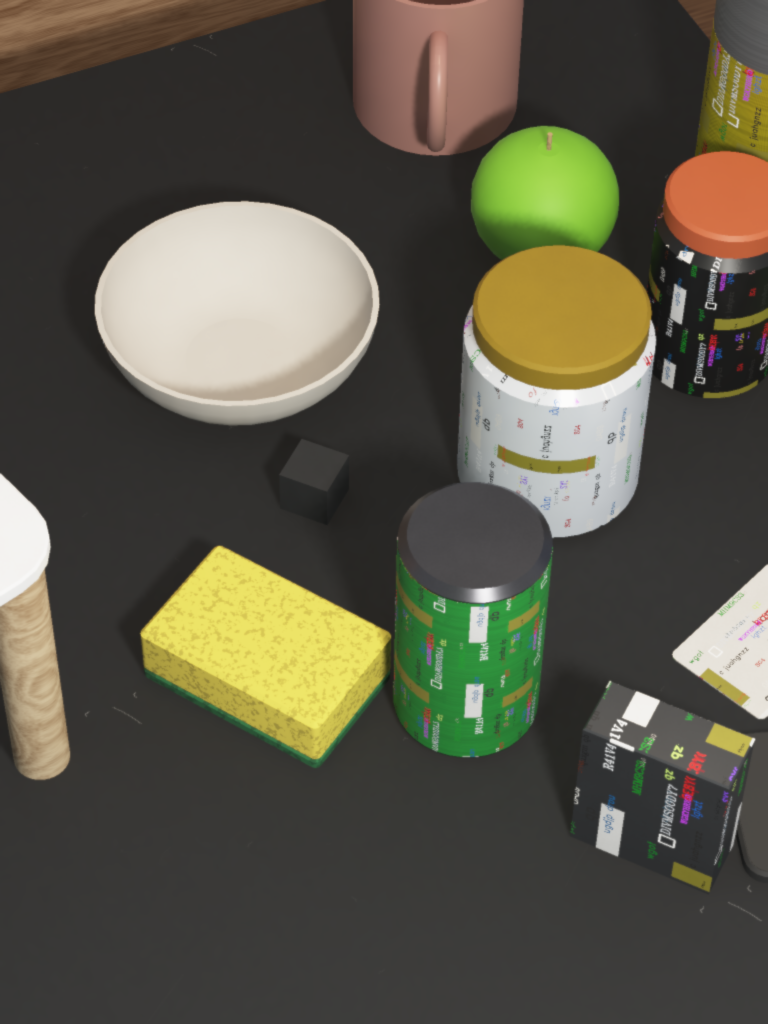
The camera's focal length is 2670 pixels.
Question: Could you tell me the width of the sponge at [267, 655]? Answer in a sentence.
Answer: To fit around the sponge at [267, 655], the fingers should spread 6.9cm.

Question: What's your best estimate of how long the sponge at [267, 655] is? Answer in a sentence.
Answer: Lengthwise, the sponge at [267, 655] comes in at around 10.2cm.

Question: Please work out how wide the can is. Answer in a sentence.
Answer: The breadth of the can is about 6.5cm.

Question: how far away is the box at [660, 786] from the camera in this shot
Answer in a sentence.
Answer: Looking through the camera, the box at [660, 786] is about 111.8cm away.

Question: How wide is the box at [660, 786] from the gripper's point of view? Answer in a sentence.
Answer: Width-wise, the box at [660, 786] comes in at 7.4cm.

